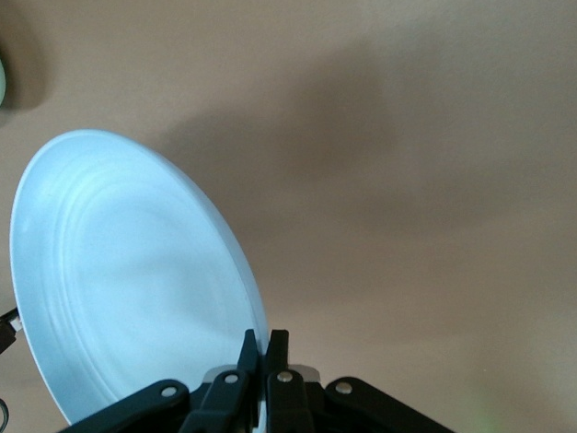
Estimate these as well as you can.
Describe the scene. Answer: A black gripper holds a light blue plate by its edge in front of a plain beige surface. Soft shadows fall across the surface, and parts of other objects show at the left edge.
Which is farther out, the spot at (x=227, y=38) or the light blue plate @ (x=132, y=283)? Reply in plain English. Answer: Out of the spot at (x=227, y=38) and the light blue plate @ (x=132, y=283), the one further from the camera is the spot at (x=227, y=38).
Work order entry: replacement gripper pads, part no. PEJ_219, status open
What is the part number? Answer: PEJ_219
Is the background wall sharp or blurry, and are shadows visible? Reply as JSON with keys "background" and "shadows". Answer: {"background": "blurry", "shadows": true}
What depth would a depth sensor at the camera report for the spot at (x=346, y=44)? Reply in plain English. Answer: From the viewpoint of this photo, the spot at (x=346, y=44) is 12.8 inches away.
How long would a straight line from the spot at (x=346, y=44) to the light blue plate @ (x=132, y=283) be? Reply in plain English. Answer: The Euclidean distance from the spot at (x=346, y=44) to the light blue plate @ (x=132, y=283) measures 10.6 inches.
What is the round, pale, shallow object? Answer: A plate
